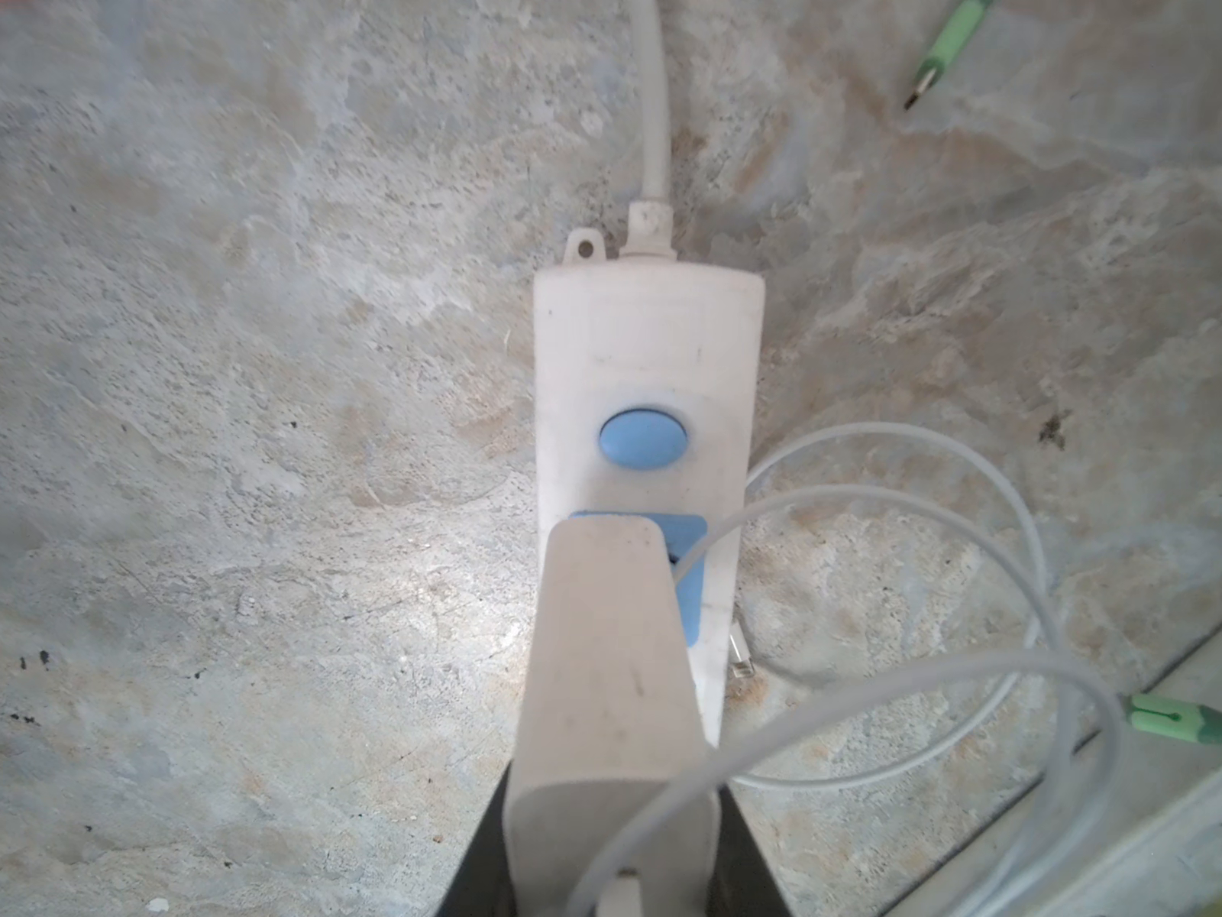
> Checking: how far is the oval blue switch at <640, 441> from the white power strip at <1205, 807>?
approx. 19.0 cm
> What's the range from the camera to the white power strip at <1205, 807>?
approx. 14.6 cm
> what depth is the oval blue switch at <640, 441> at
approx. 11.5 cm
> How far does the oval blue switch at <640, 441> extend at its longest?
approx. 2.0 cm
